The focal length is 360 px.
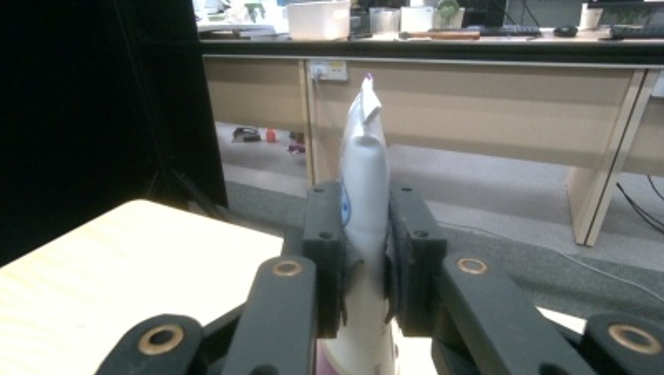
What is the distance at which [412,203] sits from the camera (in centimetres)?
9.2

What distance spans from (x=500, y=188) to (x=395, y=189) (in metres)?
1.931

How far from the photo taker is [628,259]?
1.341m

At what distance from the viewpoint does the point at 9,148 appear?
41.04 inches

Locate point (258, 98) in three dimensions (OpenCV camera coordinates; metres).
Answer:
(-0.367, -0.440, 1.782)

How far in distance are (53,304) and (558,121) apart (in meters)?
1.435

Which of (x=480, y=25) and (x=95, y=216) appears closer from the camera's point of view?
(x=95, y=216)

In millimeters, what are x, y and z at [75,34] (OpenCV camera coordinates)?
(-828, -496, 1140)

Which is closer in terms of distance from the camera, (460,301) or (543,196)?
(460,301)

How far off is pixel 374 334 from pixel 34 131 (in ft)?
4.532

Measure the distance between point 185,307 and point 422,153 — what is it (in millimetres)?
2046

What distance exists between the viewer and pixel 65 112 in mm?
1156

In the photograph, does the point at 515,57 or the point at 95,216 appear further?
the point at 95,216

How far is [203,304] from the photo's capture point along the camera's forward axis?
0.372 m

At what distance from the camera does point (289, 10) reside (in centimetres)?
150.7

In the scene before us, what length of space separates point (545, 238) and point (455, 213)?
36.5 centimetres

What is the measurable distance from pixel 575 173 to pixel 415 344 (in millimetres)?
1676

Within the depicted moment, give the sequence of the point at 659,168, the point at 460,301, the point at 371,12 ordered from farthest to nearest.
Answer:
the point at 371,12
the point at 659,168
the point at 460,301

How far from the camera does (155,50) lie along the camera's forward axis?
48.89 inches

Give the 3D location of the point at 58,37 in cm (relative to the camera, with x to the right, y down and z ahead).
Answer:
(-85.3, -46.9, 110.3)

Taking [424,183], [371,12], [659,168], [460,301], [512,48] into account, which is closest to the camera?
[460,301]

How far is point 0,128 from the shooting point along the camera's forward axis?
40.12 inches

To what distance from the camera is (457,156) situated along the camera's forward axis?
7.210ft
